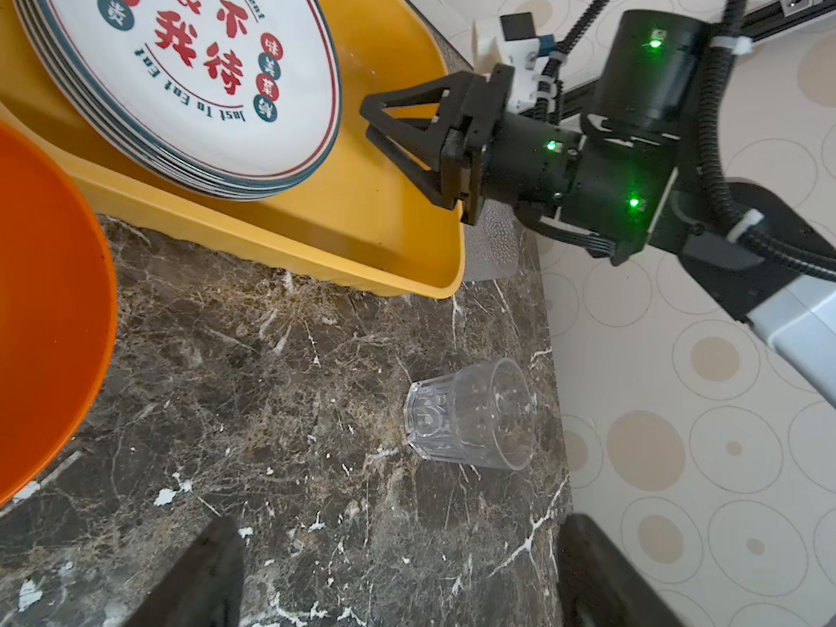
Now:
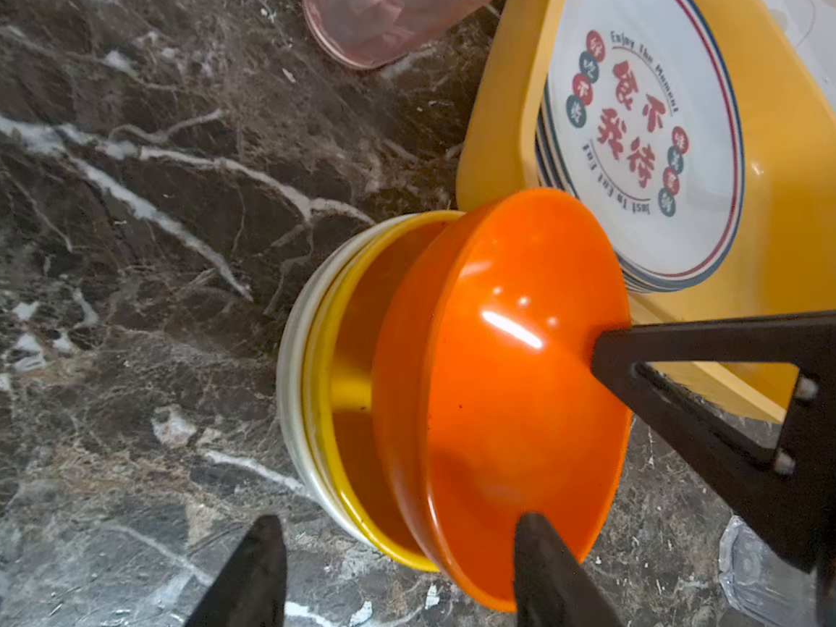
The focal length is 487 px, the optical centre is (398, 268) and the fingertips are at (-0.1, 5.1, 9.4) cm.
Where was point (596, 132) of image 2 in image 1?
[153, 36]
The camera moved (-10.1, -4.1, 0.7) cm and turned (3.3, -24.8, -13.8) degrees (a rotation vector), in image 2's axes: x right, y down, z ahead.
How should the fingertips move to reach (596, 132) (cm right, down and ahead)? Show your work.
In image 1: (153, 36)
Lens distortion: small
Corrected for the turn = (153, 36) rotated by (-3.3, 24.8, 13.8) degrees = (433, 66)
Shift in x = 433 - 596 = -163 px
Pixels from centre = 433 - 398 = 35 px
Depth = (focal length * move right - pixels from centre * move ahead) / shift = (487 * (-10.1) - 35 * 0.7) / (-163) = (-4918.7 - 24.5) / (-163) = -4943.2 / (-163) = 30.3 cm
Right of the camera ≈ 12.4 cm
Down from the camera ≈ -7.9 cm
From the fingertips = (right, down, depth) - fingertips = (12.4, -7.9, 30.3) - (-0.1, 5.1, 9.4) = (12.5, -13.0, 20.9) cm
Between the fingers? no
